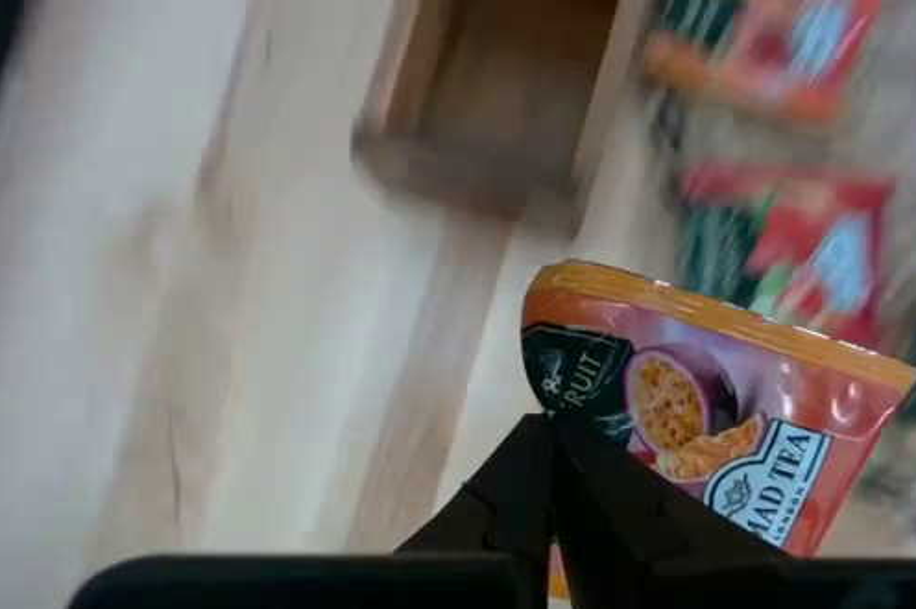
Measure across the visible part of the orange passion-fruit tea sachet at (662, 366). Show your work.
Physical size ≈ 6.8 cm
Edge pixels: (527, 298), (860, 465)
Size in pixels = √((860 − 527)² + (465 − 298)²) = 373 px
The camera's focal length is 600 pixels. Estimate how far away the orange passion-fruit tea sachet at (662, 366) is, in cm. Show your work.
Depth = focal length × physical size / size in pixels = 600 × 6.8 / 373 = 10.9 cm
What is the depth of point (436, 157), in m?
0.173
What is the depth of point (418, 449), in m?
0.235
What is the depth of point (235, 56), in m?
0.247
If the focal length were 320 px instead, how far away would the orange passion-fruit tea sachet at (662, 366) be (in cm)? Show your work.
Depth = focal length × physical size / size in pixels = 320 × 6.8 / 373 = 5.8 cm
